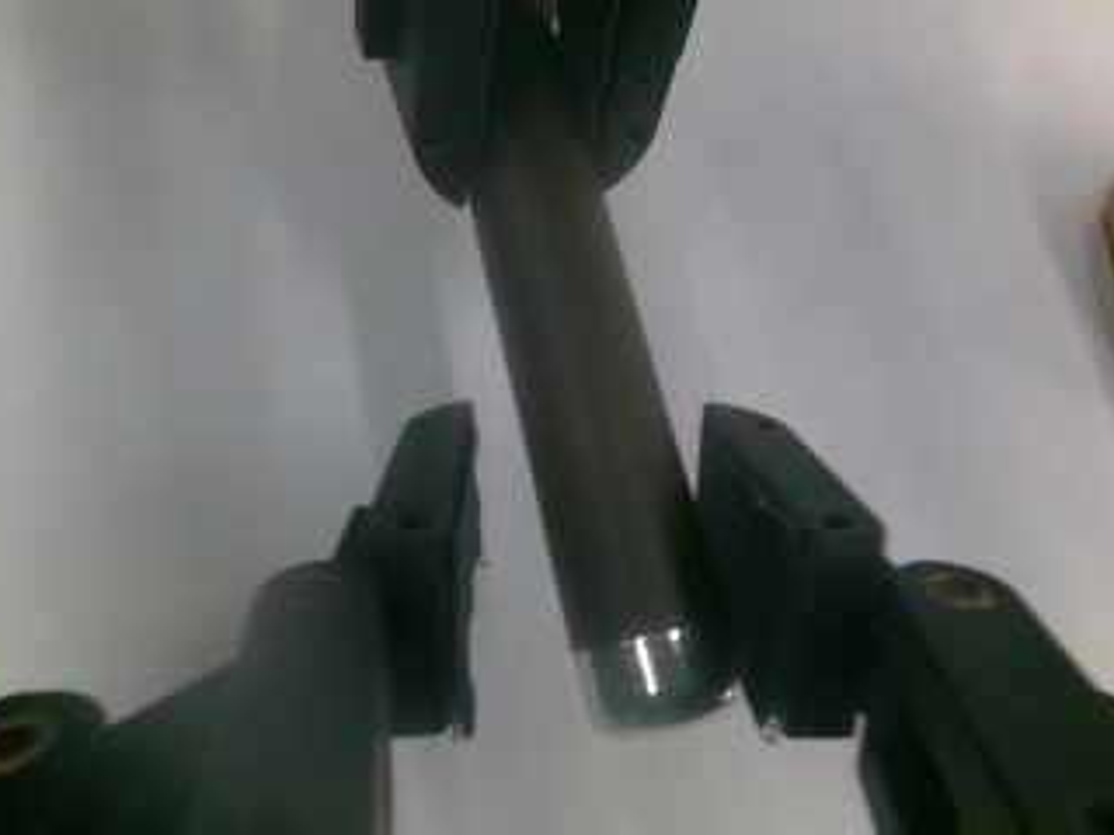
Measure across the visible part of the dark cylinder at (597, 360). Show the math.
True size ≈ 1.8 cm
Endpoints: (514, 383), (645, 347)
Size in pixels = √((645 − 514)² + (383 − 347)²) = 136 px
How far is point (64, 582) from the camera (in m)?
0.142
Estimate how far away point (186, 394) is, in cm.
15.5
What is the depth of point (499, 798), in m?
0.145
